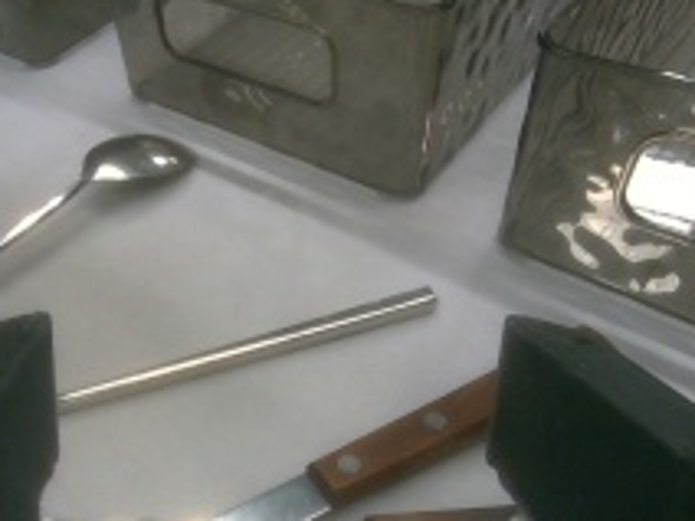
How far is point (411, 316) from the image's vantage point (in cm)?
24.2

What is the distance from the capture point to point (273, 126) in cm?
29.0

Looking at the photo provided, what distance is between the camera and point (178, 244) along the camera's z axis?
0.262m

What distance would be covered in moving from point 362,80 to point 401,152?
0.099ft

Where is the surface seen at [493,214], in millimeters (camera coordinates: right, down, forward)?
(51, -16, 277)

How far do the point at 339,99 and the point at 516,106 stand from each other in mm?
95

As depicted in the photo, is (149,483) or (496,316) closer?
(149,483)

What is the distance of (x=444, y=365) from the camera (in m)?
0.228

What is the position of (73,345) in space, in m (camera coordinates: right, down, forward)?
(-0.092, 0.028, 0.227)

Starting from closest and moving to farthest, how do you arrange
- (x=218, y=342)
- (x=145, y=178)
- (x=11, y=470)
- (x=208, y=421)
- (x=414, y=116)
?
(x=11, y=470)
(x=208, y=421)
(x=218, y=342)
(x=414, y=116)
(x=145, y=178)

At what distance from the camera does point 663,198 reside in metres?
0.282

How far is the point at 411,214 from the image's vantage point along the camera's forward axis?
27.6 cm

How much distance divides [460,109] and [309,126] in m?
0.055

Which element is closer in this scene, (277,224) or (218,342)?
(218,342)

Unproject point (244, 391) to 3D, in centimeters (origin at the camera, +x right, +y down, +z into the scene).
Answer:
(-3.2, 4.1, 21.8)

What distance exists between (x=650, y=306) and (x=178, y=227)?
0.162 meters

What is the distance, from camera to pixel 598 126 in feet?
0.709

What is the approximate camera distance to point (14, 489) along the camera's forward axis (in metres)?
0.075

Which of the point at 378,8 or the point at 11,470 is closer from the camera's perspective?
the point at 11,470

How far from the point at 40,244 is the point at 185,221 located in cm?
5.7

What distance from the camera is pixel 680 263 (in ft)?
0.751

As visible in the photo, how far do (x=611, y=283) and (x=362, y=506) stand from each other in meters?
0.112

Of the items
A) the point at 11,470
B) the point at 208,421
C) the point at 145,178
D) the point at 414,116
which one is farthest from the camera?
the point at 145,178
